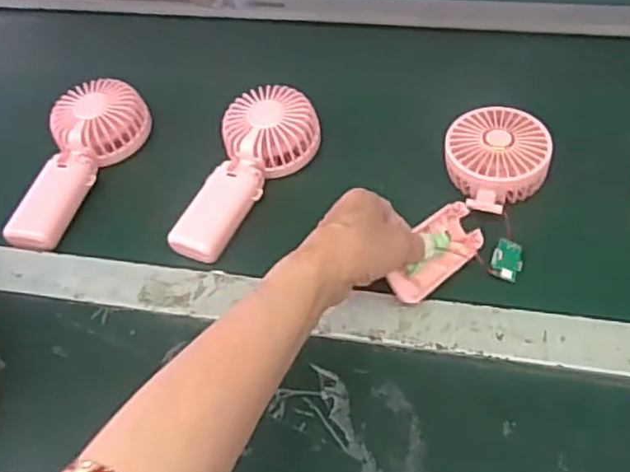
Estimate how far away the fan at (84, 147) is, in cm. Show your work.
Edge pixels: (133, 86), (2, 238)
Real size ≈ 18.3 cm
Apparent size = √((133 − 2)² + (238 − 86)²) = 201 px
Focal length ≈ 650 px
Distance from the camera = focal length × real size / apparent size = 650 × 18.3 / 201 = 59.2 cm
